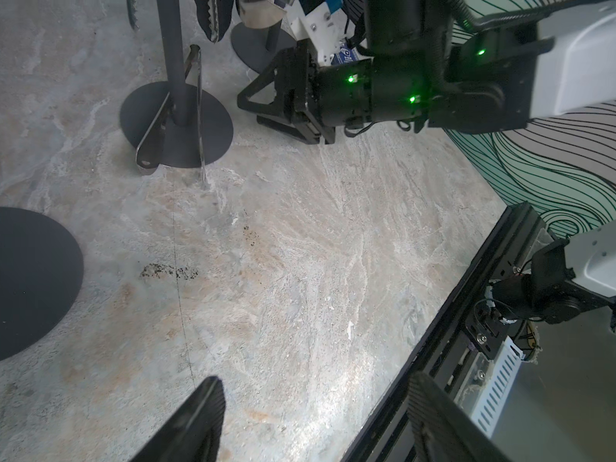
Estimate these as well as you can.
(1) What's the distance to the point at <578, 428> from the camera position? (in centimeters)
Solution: 41.2
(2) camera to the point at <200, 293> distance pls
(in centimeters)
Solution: 30.2
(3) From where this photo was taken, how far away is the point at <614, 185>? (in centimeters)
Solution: 49.8
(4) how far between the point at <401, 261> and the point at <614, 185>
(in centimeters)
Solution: 48.6
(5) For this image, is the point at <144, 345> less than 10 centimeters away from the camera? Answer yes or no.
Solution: no
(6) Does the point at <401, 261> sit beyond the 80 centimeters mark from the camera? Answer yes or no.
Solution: no
